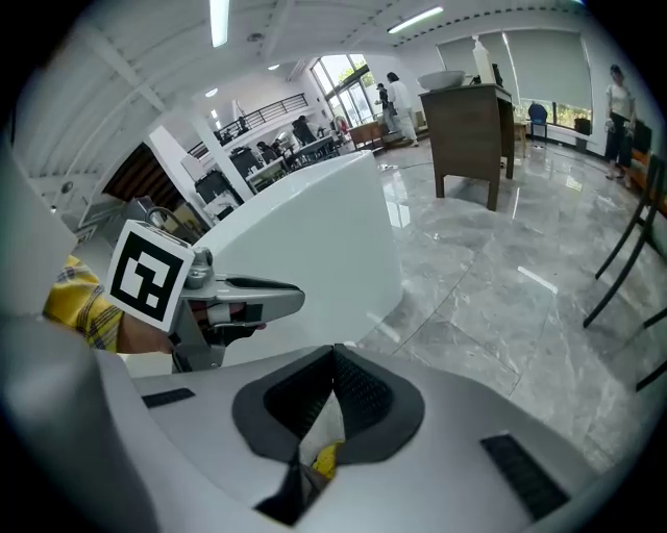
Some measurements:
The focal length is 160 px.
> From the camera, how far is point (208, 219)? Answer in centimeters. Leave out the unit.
240.9
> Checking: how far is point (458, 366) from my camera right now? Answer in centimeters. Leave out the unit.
37.7
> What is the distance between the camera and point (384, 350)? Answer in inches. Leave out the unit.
20.6
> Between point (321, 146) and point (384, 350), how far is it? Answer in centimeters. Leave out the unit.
335.9
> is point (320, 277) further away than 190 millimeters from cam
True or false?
True.
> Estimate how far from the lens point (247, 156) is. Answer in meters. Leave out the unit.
2.234
